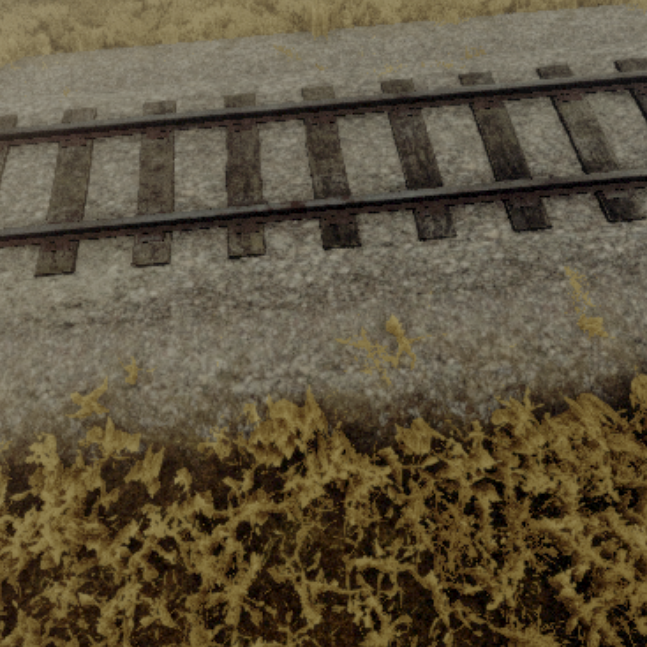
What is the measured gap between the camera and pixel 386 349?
18.8 ft

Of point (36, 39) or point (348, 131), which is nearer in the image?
point (348, 131)

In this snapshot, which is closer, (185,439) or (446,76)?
(185,439)

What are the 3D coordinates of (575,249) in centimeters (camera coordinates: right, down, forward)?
(267, -82, 610)

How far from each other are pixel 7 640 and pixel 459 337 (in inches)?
189

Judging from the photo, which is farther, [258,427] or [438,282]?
[438,282]

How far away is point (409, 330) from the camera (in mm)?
5831

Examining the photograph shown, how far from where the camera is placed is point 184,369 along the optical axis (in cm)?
564

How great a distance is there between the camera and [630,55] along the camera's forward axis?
7.39m

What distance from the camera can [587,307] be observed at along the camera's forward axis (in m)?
5.96

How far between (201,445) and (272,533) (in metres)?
1.05

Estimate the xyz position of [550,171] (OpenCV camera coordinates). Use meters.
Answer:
(2.62, -1.79, 6.52)

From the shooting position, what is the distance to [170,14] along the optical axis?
833 cm

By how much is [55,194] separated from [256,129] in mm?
2509

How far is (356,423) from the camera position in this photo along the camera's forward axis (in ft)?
18.6

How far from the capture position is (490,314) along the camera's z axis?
5.91 metres

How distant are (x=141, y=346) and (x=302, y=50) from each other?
483 cm

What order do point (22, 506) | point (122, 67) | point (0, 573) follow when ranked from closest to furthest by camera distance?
1. point (0, 573)
2. point (22, 506)
3. point (122, 67)

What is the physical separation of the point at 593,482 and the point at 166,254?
4.66 metres

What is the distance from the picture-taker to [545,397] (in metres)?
5.77

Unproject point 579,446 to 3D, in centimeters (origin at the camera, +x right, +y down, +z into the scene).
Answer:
(239, 112, 565)

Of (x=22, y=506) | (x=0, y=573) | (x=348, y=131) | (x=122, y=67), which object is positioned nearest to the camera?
(x=0, y=573)

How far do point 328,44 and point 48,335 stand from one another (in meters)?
5.44
